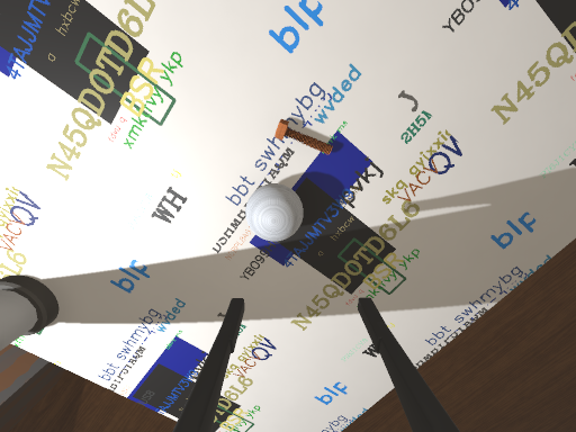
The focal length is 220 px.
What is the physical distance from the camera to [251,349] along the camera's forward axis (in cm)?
35.4

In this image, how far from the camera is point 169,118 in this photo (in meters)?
0.257

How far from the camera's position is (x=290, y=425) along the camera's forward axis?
406mm

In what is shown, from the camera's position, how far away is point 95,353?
0.352m

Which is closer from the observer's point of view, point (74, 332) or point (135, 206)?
point (135, 206)

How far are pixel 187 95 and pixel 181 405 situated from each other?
497 millimetres

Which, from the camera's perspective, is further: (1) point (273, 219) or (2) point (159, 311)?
(2) point (159, 311)

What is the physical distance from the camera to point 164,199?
28.3cm

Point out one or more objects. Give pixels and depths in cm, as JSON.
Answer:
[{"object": "bolt", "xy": [300, 137], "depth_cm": 25.3}, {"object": "ball", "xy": [273, 212], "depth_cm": 22.2}]

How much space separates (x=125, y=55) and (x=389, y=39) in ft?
0.941

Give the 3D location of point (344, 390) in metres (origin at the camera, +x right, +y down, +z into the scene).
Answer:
(0.099, 0.305, 0.383)

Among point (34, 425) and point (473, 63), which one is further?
point (34, 425)

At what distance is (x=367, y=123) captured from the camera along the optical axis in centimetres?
26.1

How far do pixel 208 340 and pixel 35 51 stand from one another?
0.417 m

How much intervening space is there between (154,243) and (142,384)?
265mm

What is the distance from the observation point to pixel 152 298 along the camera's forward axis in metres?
0.325

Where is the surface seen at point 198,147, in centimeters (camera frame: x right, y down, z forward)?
(-10.8, -8.2, 26.6)

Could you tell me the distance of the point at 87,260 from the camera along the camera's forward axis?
1.004ft
